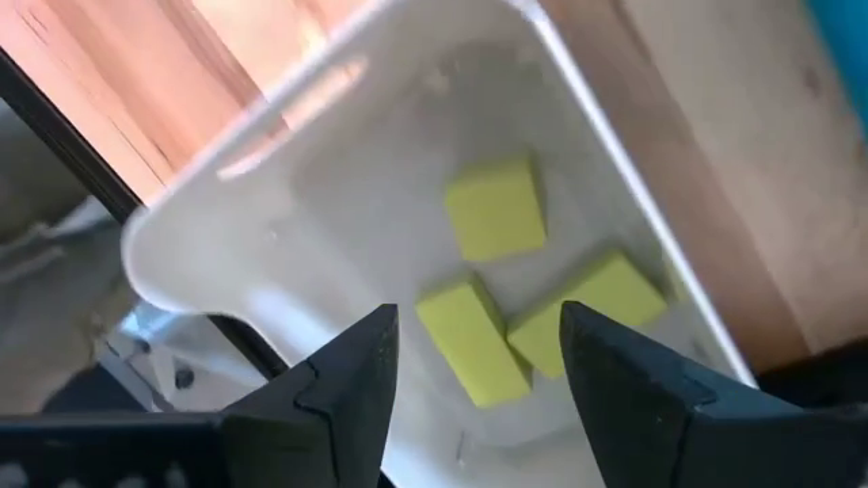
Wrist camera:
Operator: Which half of the picture (right or left) would you mask so that the part of the white bin located at <290, 237> stays visible?
a) left
b) right
Robot: b
Operator: Which side edge, right or left, would the white bin located at <290, 237> leave the frame through if it took the longest horizontal path out?
a) left
b) right
Robot: b
Operator: After turning the picture upside down, would the cube located at <492, 195> end up nearer the bottom edge than the yellow-green block located at <456, 311>?
a) no
b) yes
Robot: b
